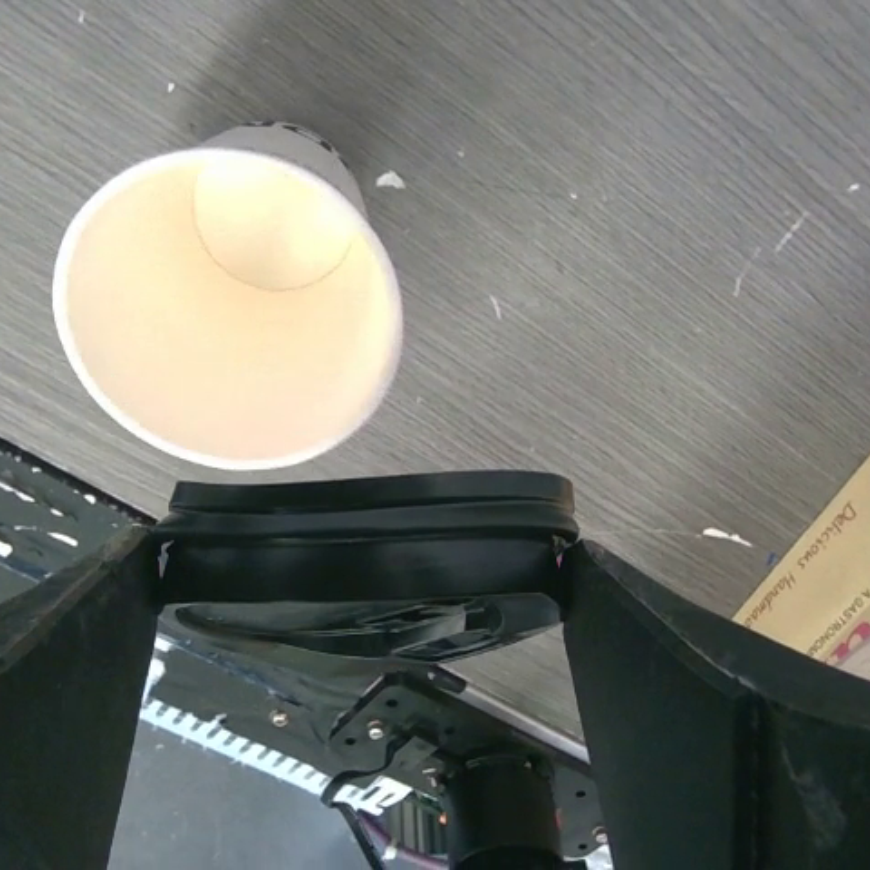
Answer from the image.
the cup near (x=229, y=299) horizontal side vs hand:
left
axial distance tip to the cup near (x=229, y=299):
5.5 inches
